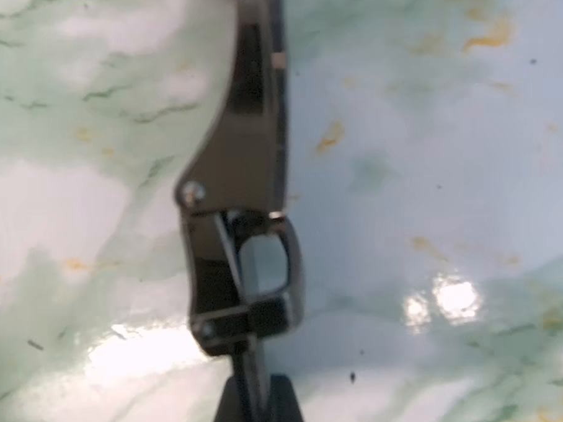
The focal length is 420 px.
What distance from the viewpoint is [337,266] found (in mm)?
105

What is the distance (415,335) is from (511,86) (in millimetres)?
59

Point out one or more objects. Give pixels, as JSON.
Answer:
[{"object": "dark metal buckle", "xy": [242, 90]}]

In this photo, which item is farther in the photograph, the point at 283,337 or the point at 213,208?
the point at 283,337

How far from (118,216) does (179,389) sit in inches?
1.86

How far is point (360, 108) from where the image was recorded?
0.094 metres

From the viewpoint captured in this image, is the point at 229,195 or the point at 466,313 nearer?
the point at 229,195

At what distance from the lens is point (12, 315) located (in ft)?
0.363

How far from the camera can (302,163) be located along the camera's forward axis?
98 mm

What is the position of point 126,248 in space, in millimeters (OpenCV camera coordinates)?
(-40, 9, 105)

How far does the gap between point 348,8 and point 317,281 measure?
2.36 inches

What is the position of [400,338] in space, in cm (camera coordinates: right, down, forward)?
(2.9, 2.9, 11.0)

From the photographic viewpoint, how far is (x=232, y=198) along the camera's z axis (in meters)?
0.085

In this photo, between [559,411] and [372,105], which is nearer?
[372,105]

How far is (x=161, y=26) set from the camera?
9.0 centimetres

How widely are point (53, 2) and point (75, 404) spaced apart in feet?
0.329

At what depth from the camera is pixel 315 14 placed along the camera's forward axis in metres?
0.089

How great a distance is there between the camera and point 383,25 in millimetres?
89
